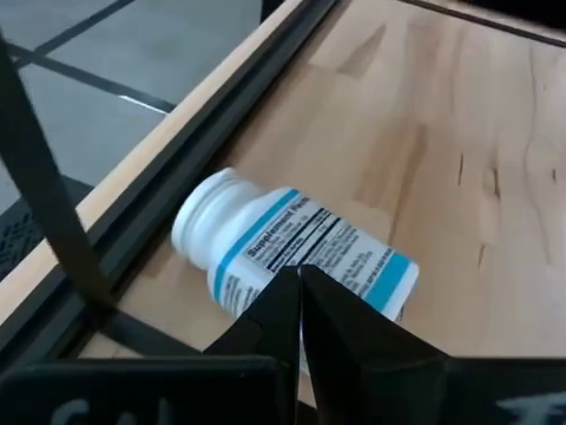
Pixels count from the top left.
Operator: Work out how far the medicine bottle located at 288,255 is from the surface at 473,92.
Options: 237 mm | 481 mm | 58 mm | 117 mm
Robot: 237 mm
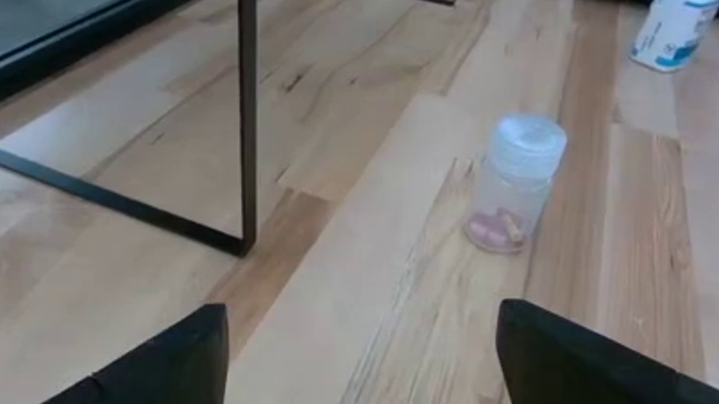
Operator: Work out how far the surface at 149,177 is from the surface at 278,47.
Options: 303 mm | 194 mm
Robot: 194 mm
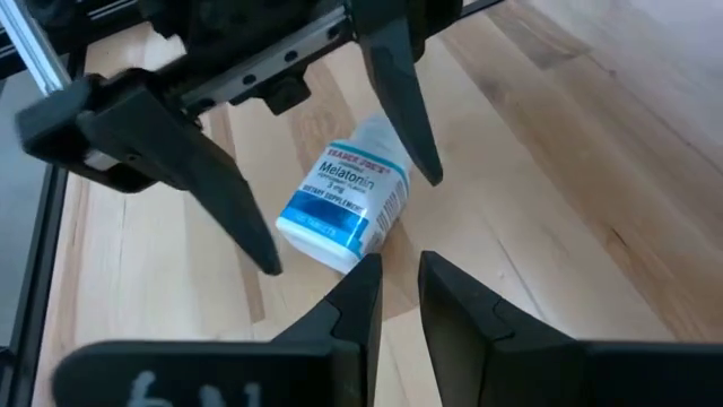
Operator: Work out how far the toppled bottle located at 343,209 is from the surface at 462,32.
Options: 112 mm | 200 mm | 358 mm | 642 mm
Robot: 200 mm
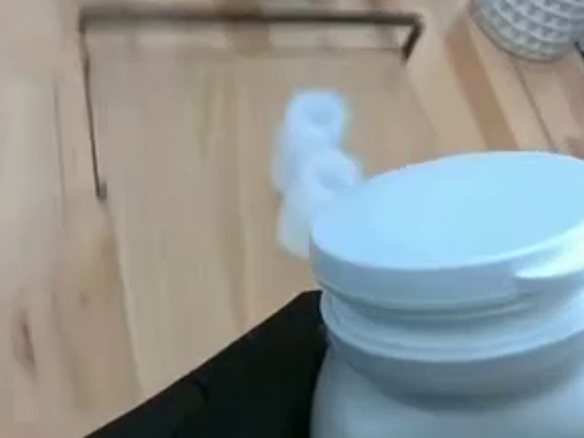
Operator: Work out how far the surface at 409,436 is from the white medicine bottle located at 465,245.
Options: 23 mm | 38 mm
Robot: 23 mm
